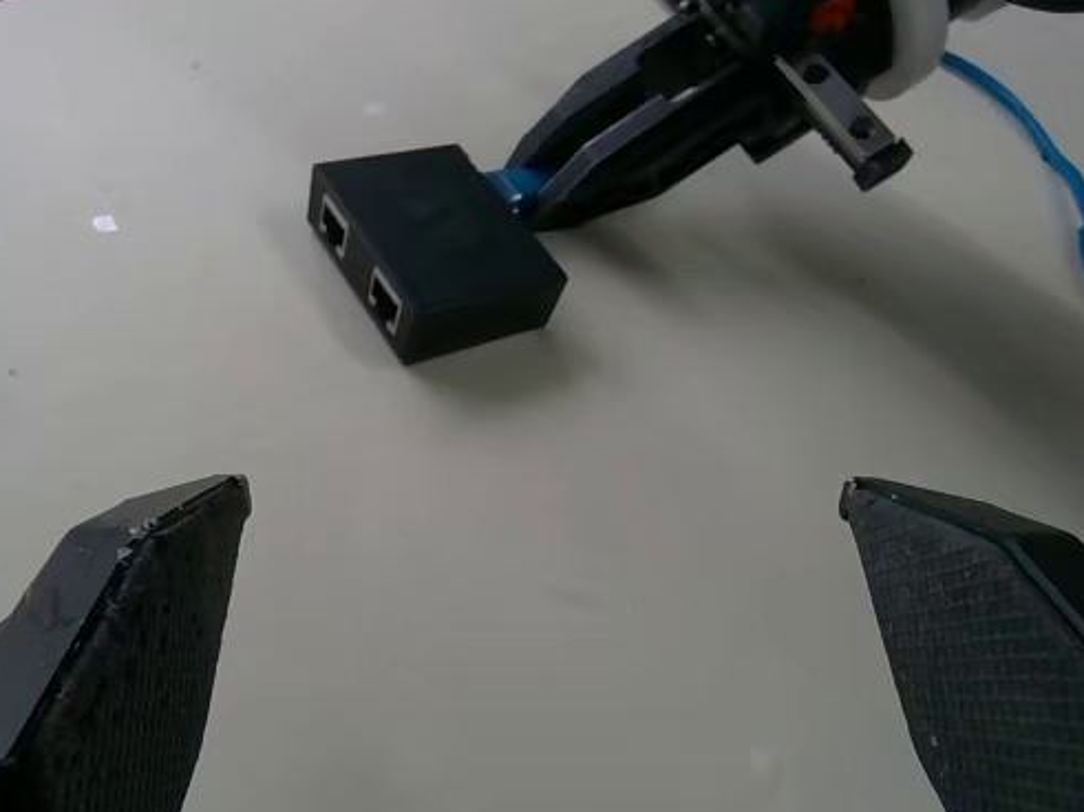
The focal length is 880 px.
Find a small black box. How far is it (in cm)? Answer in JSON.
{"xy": [440, 261], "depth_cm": 21.3}
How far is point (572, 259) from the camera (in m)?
0.253
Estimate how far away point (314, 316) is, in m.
0.220
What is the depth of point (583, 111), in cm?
24.6
